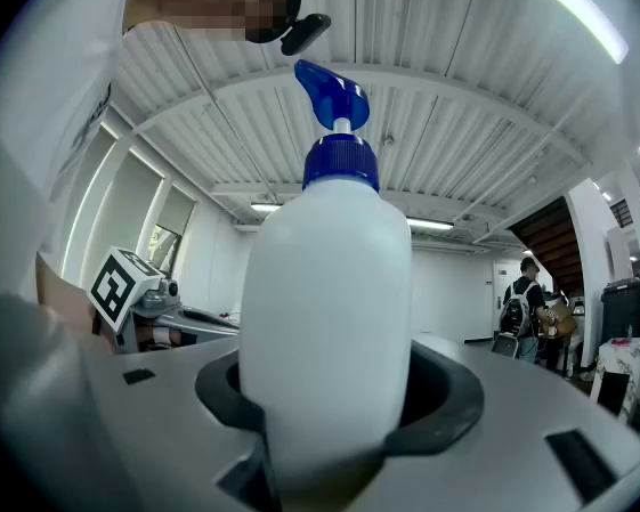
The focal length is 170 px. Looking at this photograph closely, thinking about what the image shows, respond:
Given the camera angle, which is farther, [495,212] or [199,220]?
[199,220]

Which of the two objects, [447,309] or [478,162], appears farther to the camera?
[447,309]

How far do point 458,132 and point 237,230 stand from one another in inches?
181.36

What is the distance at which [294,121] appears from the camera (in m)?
1.48

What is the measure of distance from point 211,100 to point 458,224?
13.691 feet

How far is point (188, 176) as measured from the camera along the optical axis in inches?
91.26

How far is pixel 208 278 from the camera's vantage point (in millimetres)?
3326

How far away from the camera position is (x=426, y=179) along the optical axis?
1.93m

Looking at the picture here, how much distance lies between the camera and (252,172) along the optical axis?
2.45 meters

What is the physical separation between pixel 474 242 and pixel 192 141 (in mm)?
5317

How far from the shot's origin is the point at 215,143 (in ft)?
6.05

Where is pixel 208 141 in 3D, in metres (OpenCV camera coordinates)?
(-1.526, -1.463, 1.819)

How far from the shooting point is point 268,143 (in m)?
1.82

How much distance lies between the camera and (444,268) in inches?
137.26

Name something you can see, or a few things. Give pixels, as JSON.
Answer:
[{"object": "bottle", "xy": [329, 282]}, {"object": "blue spray trigger", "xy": [331, 91]}]

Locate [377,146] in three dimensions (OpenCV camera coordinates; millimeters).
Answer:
(614, -1210, 1615)

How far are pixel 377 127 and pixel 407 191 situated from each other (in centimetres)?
121.4

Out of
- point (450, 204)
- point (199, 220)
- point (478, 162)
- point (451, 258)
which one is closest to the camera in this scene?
point (478, 162)
